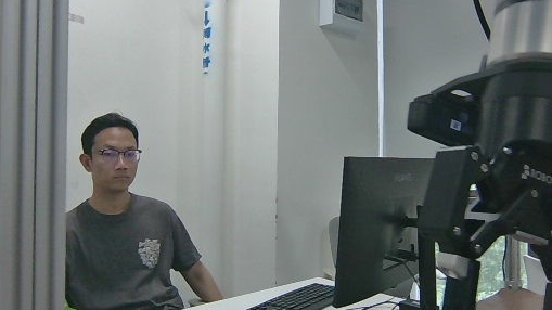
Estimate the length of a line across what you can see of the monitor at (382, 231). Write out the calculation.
True size ≈ 31.5 cm
Edge pixels: (378, 292), (388, 157)
Apparent size = √((388 - 378)² + (292 - 157)²) = 135 px
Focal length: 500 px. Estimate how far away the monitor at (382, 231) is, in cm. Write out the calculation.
Depth = focal length × true size / apparent size = 500 × 31.5 / 135 = 116.7 cm
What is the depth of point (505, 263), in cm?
131.9
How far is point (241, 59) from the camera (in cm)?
260.6
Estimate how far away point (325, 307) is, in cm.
146.6
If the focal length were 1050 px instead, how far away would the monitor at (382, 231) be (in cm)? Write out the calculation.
Depth = focal length × true size / apparent size = 1050 × 31.5 / 135 = 245.0 cm
